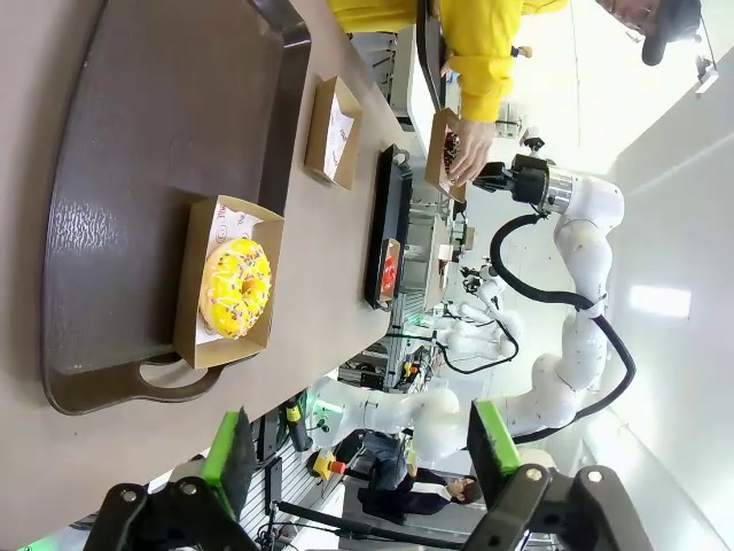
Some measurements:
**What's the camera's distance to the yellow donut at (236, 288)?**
358 millimetres

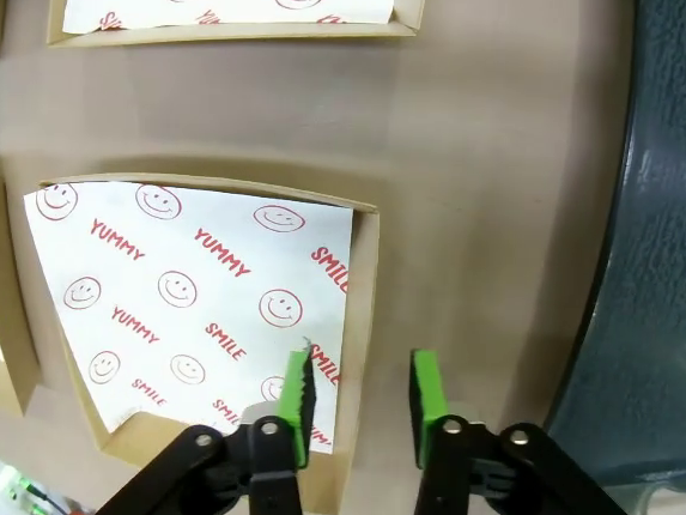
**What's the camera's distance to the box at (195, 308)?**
178 millimetres

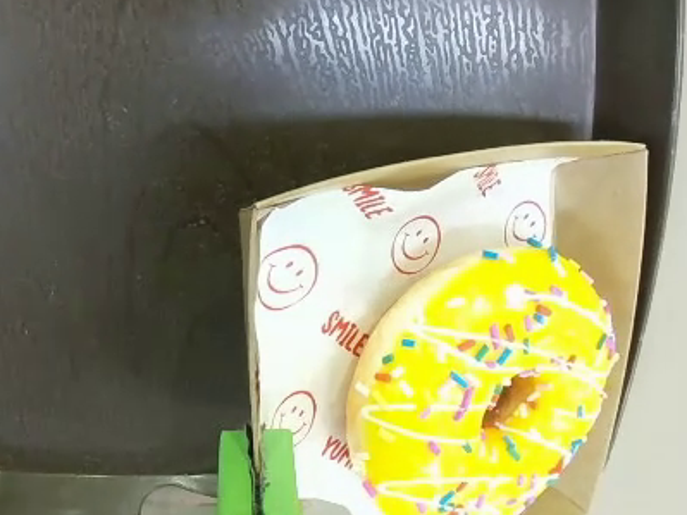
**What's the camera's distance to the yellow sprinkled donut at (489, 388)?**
165 millimetres

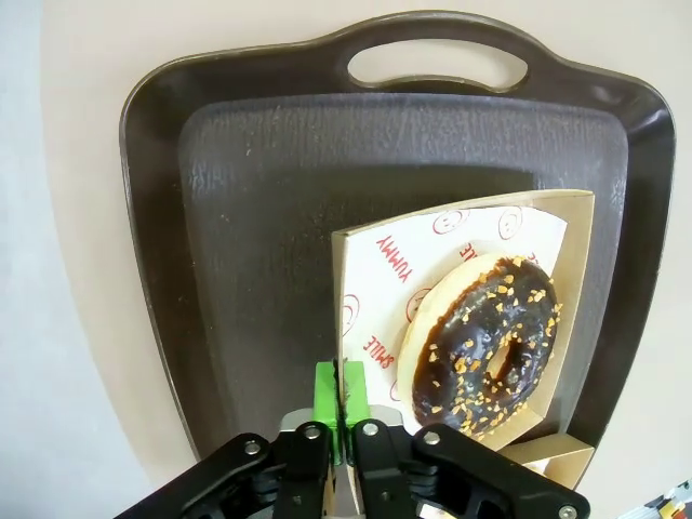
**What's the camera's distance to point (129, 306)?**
199 millimetres

